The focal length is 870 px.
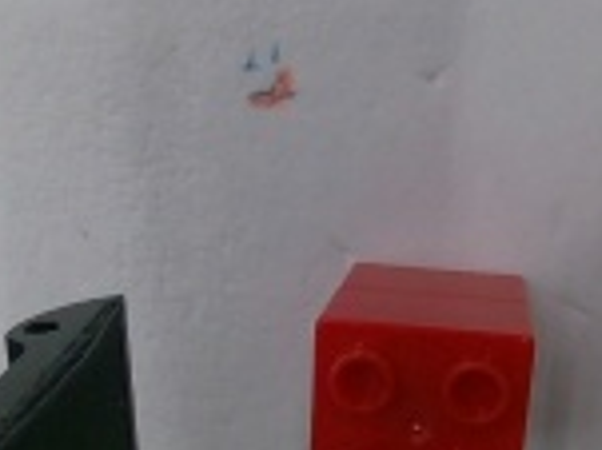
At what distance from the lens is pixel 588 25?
13.6cm

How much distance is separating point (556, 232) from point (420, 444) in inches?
1.85

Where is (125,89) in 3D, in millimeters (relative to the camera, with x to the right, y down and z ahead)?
(-30, -23, 155)

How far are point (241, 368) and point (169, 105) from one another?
49 mm

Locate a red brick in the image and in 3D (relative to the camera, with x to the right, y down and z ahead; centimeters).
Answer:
(420,392), at (1.6, 2.3, 11.6)

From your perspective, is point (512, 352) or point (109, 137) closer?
point (512, 352)

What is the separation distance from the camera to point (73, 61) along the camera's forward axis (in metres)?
0.156

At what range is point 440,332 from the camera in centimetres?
11.5

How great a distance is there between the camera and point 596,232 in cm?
14.1

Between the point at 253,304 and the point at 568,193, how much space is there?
58mm

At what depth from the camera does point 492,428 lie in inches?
4.50

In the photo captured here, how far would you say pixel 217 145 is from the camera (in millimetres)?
153

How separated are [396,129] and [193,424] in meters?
0.067

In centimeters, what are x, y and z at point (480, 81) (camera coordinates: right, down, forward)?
(2.9, -2.3, 14.1)

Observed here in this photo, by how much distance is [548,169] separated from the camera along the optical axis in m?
0.141

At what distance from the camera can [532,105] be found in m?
0.140

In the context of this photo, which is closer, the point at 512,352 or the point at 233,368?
the point at 512,352
